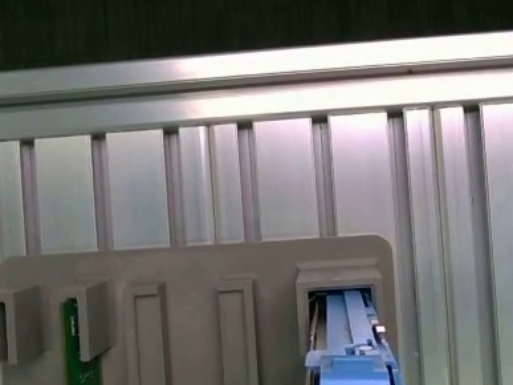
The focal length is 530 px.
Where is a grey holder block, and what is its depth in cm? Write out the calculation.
Location: (13, 311)
Edges: (12, 289), (16, 364)
Span in the image = √((16 − 12)² + (364 − 289)²) = 75 px
True span ≈ 3.5 cm
Distance from the camera = focal length × true span / span in the image = 530 × 3.5 / 75 = 24.7 cm
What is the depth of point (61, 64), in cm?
104.4
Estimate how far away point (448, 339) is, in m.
0.274
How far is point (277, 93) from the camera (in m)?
0.276
